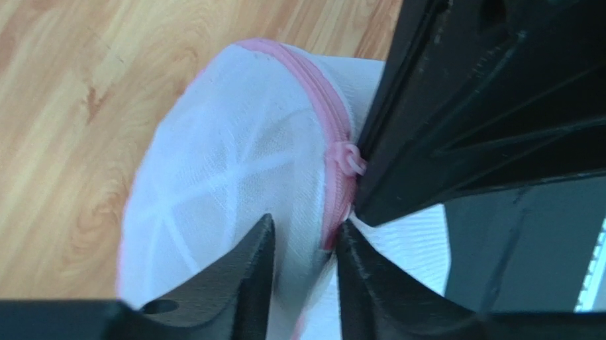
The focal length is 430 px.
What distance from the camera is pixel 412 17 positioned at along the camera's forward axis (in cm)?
9.7

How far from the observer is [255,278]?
9.7 centimetres

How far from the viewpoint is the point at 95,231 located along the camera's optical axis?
0.26 meters

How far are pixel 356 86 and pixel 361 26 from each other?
0.17 m

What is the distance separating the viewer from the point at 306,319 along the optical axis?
14.0 centimetres

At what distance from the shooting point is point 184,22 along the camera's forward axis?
0.28 metres

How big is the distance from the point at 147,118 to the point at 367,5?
0.17 meters

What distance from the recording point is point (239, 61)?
16.9 cm

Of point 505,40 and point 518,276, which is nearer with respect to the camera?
point 505,40

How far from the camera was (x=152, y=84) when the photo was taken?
27.4 centimetres

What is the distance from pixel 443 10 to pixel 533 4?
0.104ft

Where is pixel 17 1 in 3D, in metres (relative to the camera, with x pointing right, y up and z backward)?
(-0.179, 0.106, -0.270)

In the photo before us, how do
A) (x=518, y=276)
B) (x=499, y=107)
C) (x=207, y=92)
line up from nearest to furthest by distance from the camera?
(x=499, y=107) → (x=207, y=92) → (x=518, y=276)

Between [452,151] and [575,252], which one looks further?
[575,252]

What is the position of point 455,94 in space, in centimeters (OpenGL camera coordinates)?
(3.0, 1.5, -8.4)

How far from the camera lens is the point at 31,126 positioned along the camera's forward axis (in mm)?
262

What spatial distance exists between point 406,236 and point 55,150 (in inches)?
8.62
